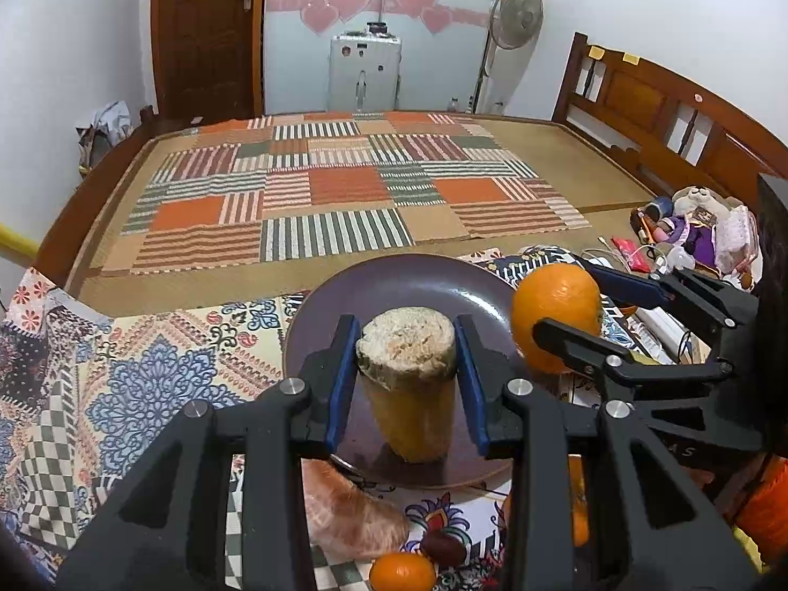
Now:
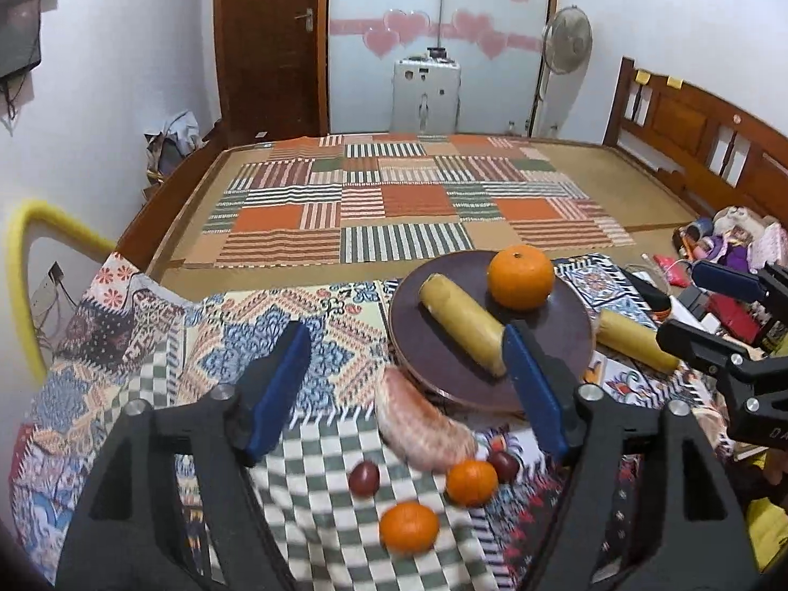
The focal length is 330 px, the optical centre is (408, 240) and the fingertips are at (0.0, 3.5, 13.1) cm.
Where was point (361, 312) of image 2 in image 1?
[256, 344]
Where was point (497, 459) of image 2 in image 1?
[435, 541]
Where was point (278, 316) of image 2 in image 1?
[164, 350]
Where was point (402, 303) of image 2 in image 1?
[303, 328]
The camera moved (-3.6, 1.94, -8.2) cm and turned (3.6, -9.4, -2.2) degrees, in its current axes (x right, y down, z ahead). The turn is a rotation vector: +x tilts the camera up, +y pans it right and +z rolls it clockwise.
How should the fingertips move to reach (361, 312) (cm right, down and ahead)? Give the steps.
In image 1: (256, 344)
Lens distortion: too large to triangulate
Depth ~ 32.2 cm
Right of the camera ~ -4.7 cm
Down from the camera ~ 7.2 cm
Offset = (right, down, depth) - fingertips = (-4.7, 7.2, 32.2) - (0.0, 3.5, 13.1) = (-4.7, 3.7, 19.1) cm
Is that point where the fingertips would close? no
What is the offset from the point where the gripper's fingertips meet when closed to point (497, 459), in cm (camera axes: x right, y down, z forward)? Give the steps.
In image 1: (435, 541)
Lens distortion: too large to triangulate
Depth ~ 18.7 cm
Right of the camera ~ 6.2 cm
Down from the camera ~ 15.3 cm
Offset = (right, down, depth) - fingertips = (6.2, 15.3, 18.7) - (0.0, 3.5, 13.1) = (6.2, 11.8, 5.6) cm
Is that point where the fingertips would close? no
